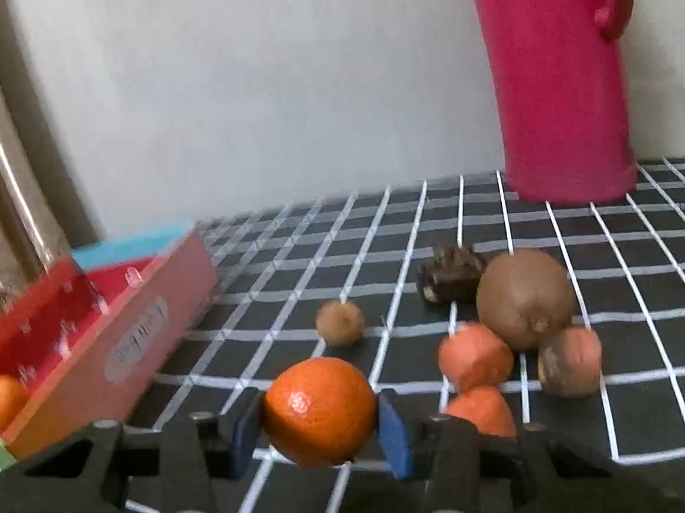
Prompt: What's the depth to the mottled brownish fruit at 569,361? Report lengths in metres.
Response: 0.160 metres

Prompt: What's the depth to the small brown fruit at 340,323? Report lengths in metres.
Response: 0.248 metres

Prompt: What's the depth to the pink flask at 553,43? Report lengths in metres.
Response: 0.259 metres

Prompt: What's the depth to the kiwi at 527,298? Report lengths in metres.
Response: 0.185 metres

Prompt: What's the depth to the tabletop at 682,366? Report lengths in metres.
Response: 0.158 metres

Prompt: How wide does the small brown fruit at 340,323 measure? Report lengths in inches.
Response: 1.1 inches

